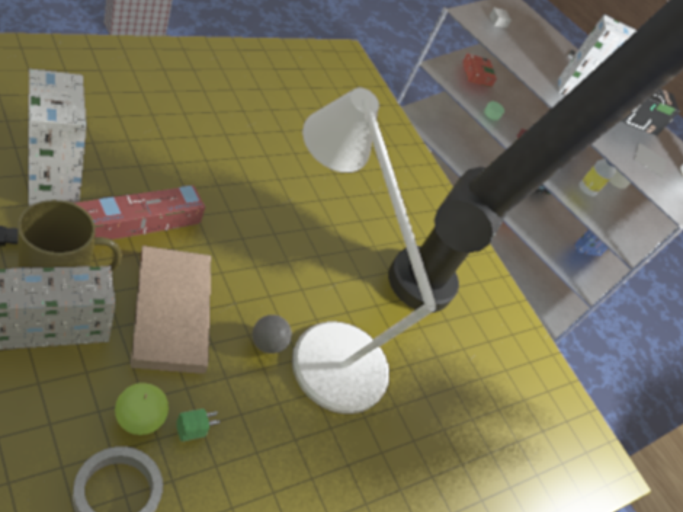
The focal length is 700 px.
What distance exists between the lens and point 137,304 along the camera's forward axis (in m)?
0.97

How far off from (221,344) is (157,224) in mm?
214

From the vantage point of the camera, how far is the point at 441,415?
1.05 metres

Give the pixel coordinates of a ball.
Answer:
[271,333]

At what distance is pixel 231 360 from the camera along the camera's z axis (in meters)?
0.99

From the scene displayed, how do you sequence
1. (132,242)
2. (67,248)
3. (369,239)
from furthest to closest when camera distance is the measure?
1. (369,239)
2. (132,242)
3. (67,248)

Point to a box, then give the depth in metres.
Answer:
[172, 312], 0.975 metres

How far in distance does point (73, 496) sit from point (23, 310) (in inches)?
8.80

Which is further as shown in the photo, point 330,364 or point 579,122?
point 330,364

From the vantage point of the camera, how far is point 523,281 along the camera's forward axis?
6.261 feet

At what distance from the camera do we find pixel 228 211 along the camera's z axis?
1.16 metres

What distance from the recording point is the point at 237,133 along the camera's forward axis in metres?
1.28

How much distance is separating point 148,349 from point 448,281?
509 millimetres

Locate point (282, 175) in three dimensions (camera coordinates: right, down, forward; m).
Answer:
(-0.104, -0.142, 1.251)

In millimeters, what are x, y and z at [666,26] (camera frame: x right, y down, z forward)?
(355, -250, 764)

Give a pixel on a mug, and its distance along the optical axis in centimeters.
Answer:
(58, 236), 96.8 centimeters

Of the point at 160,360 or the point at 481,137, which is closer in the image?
the point at 160,360

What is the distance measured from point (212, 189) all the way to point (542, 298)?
42.21 inches

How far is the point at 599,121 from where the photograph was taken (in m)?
0.85

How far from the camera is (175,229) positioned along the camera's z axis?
3.593ft
